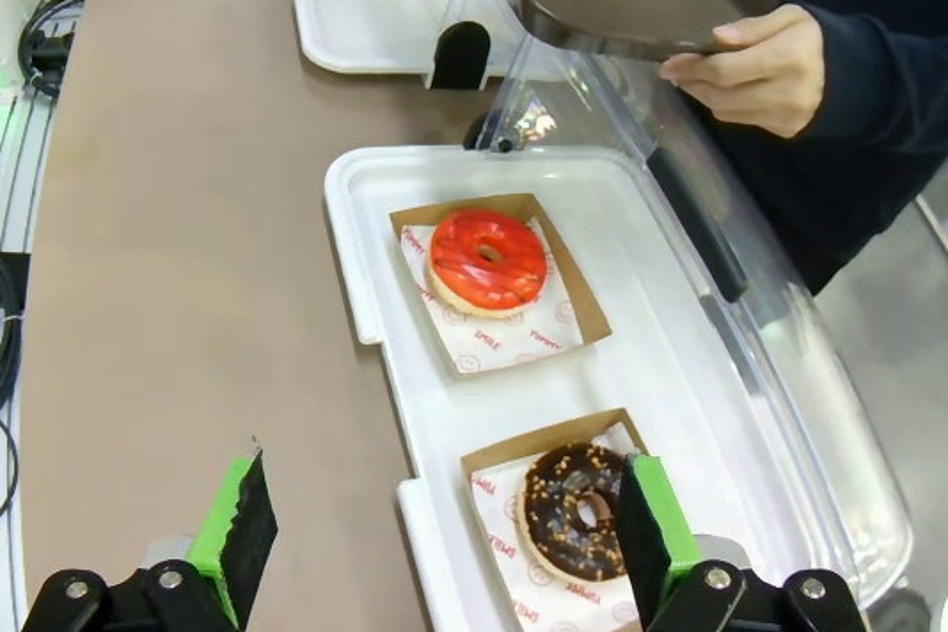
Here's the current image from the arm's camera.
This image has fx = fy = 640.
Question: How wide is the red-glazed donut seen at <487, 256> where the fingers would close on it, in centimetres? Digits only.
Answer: 8.7

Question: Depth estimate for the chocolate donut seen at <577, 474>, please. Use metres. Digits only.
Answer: 0.391

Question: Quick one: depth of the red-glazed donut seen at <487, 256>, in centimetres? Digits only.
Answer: 47.6

